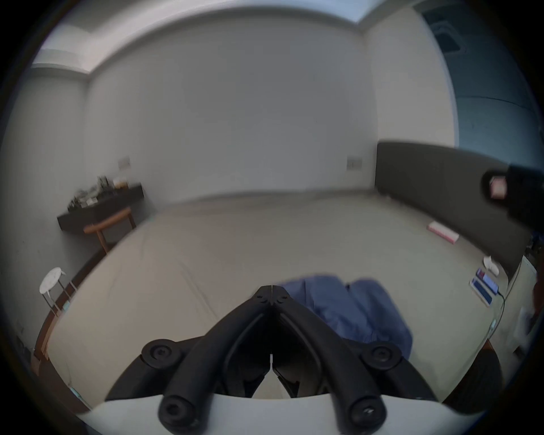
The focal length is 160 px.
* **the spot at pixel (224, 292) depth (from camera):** 41.4 centimeters.
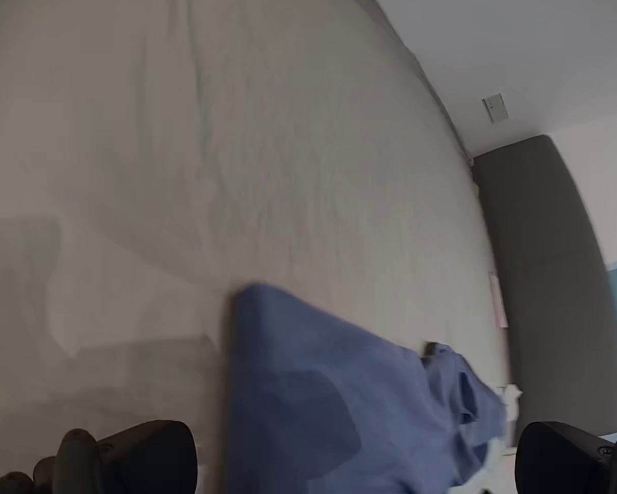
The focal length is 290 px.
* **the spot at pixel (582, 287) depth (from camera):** 78.4 centimeters.
